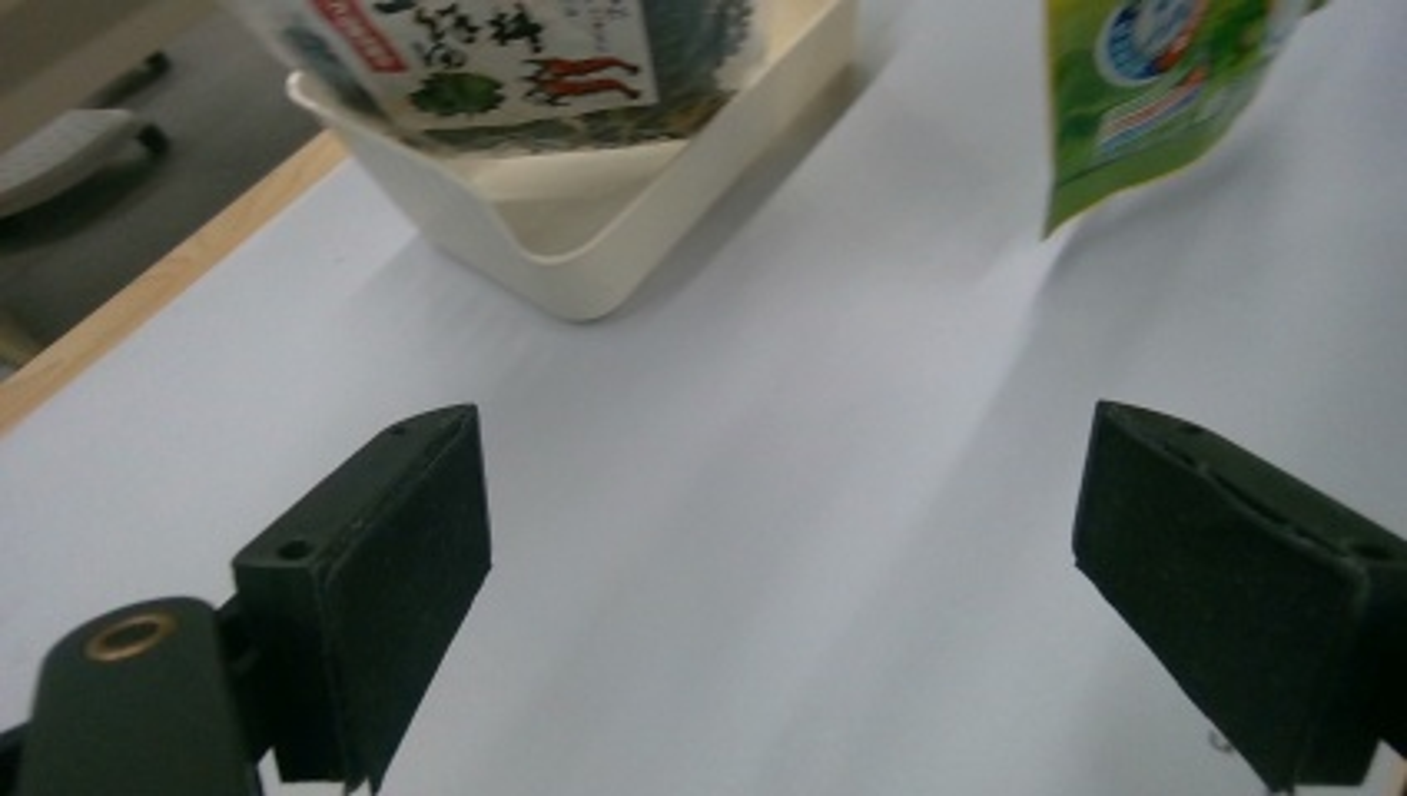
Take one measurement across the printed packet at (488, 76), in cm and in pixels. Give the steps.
True span ≈ 14.9 cm
Edges: (313, 76), (735, 76)
Apparent span = 735 − 313 = 422 px
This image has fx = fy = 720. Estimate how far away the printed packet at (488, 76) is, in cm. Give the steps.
Depth = focal length × true span ÷ apparent span = 720 × 14.9 ÷ 422 = 25.4 cm
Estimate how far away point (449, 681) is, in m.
0.241
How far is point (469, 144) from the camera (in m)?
0.292
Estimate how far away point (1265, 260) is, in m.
0.271
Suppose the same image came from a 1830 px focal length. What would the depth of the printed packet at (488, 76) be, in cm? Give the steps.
Depth = focal length × true span ÷ apparent span = 1830 × 14.9 ÷ 422 = 64.6 cm
